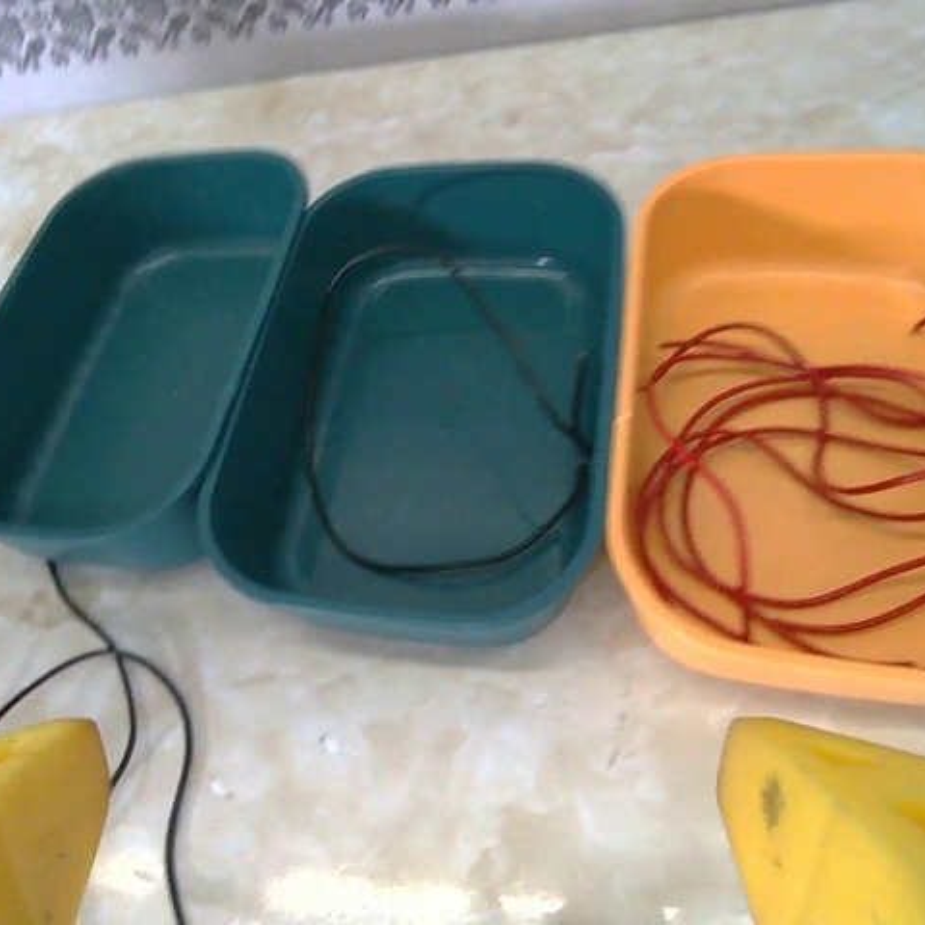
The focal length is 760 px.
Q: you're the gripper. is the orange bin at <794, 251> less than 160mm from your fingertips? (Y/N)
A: N.
